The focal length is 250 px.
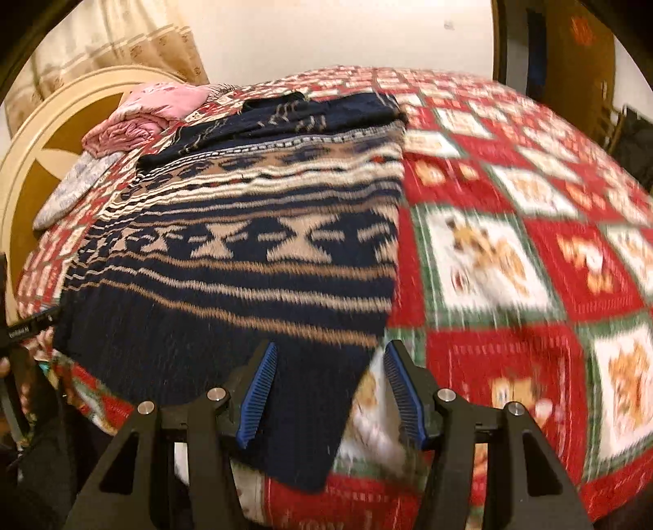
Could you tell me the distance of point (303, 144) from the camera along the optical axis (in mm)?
277

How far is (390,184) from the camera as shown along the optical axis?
0.180 meters

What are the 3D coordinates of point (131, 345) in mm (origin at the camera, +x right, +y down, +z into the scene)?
(-145, 48, 138)

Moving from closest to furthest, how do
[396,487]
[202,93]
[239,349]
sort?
1. [396,487]
2. [239,349]
3. [202,93]

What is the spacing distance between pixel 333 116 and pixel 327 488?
42.4cm

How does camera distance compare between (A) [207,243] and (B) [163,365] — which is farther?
(A) [207,243]

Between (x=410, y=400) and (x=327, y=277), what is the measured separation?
0.083m

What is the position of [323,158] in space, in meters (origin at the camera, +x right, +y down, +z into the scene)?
(-0.006, -0.125, 0.237)

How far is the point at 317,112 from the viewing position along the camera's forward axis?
0.350 m

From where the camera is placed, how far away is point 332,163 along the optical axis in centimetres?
22.7

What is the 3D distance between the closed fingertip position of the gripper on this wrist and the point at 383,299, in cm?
3.8

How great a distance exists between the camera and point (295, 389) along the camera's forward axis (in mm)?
110

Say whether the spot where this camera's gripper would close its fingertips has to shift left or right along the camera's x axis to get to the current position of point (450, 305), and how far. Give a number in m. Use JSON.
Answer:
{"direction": "right", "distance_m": 0.065}

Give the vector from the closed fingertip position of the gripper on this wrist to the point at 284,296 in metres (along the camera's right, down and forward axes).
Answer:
(-0.026, -0.027, 0.010)

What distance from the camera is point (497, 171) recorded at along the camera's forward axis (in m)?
0.193

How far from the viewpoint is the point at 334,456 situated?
0.093m

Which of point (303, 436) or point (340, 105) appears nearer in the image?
point (303, 436)

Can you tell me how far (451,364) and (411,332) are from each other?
26 mm

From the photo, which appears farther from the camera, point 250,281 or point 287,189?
point 287,189

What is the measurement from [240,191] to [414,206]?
0.529 feet

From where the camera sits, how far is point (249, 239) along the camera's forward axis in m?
0.174

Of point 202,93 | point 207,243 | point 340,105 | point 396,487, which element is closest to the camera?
point 396,487

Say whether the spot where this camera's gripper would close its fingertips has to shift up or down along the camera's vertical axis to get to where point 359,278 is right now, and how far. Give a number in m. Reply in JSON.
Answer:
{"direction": "up", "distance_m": 0.038}

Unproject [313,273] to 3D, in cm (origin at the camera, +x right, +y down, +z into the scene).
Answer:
(-0.9, -0.4, 14.5)

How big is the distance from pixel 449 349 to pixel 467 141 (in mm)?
277

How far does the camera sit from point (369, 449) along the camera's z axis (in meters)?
0.094

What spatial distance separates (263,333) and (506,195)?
8.50 inches
